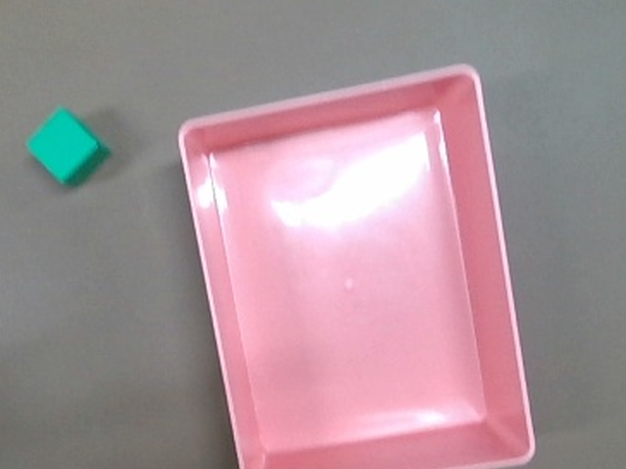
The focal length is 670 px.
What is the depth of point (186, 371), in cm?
65.6
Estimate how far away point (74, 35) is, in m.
0.631
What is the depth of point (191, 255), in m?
0.644
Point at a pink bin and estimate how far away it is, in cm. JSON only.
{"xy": [353, 277], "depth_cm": 63.0}
